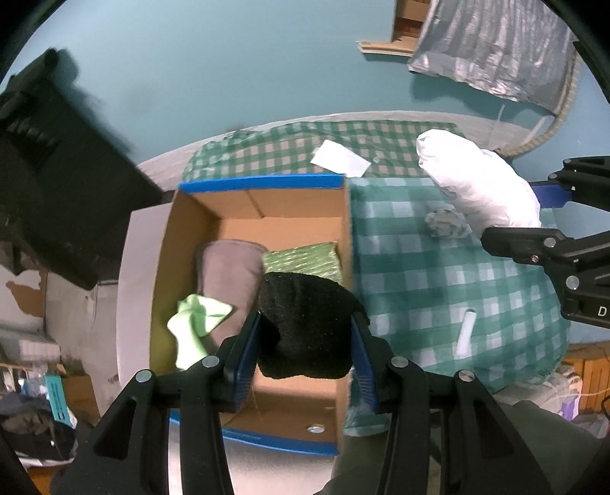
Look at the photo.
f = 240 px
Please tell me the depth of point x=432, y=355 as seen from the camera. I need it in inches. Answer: Somewhere near 11.3 inches.
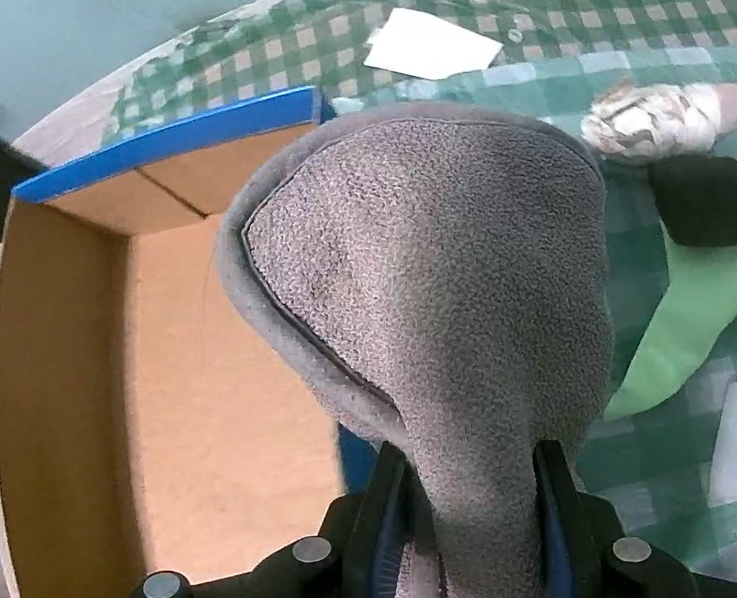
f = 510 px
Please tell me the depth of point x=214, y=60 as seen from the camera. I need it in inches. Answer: Somewhere near 32.2 inches.
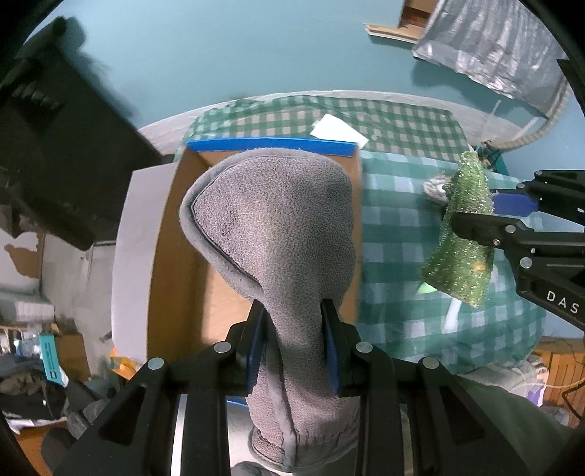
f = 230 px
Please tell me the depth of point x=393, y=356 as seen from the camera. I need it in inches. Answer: Somewhere near 11.2 inches.
